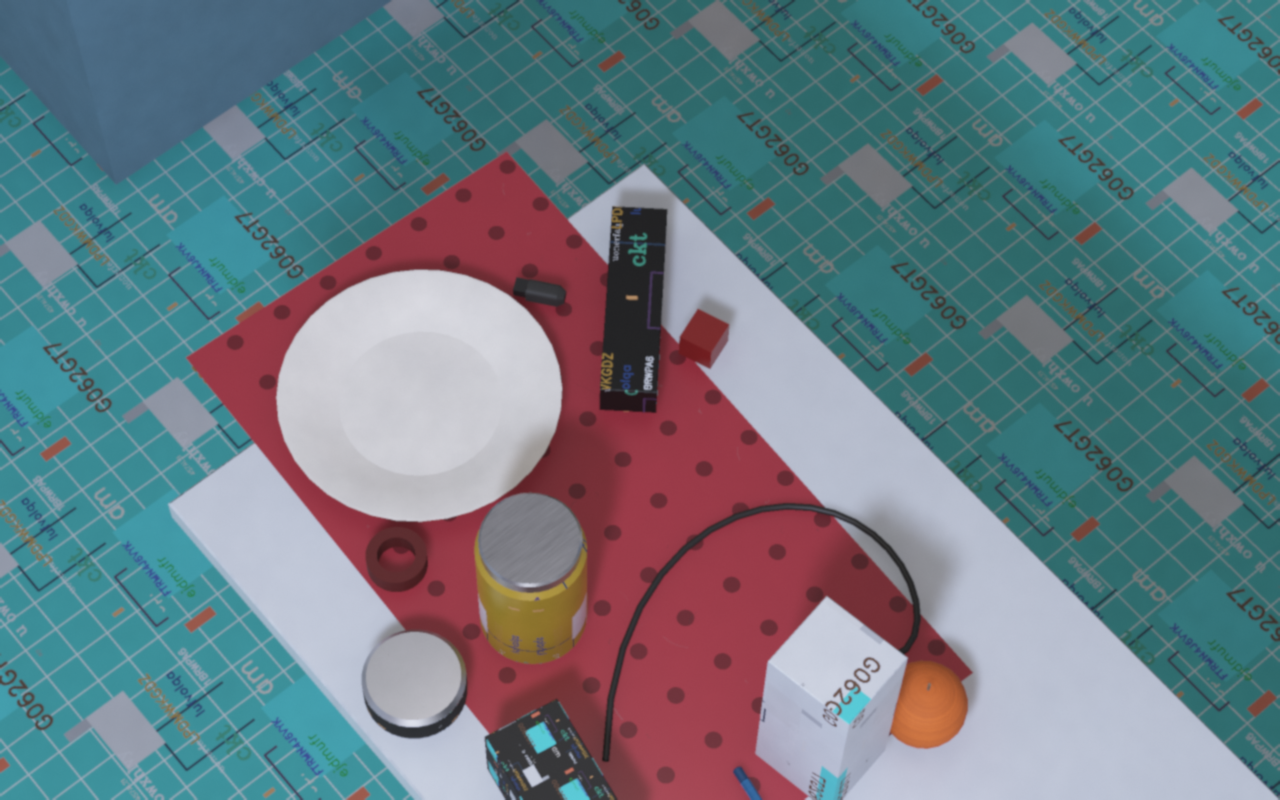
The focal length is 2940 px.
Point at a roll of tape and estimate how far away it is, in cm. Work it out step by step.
Location: (391, 541)
Edge pixels: (396, 527), (396, 591)
Size in pixels = 591 − 527 = 64 px
Real size ≈ 5.6 cm
Depth = focal length × real size ÷ size in pixels = 2940 × 5.6 ÷ 64 = 257.2 cm
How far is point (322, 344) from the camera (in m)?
2.542
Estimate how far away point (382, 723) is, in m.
2.376
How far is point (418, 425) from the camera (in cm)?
251.8
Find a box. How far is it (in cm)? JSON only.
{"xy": [829, 702], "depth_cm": 220.0}
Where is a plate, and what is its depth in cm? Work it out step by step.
Location: (419, 395)
Edge pixels: (277, 395), (560, 395)
Size in pixels = 560 − 277 = 283 px
Real size ≈ 24.2 cm
Depth = focal length × real size ÷ size in pixels = 2940 × 24.2 ÷ 283 = 251.4 cm
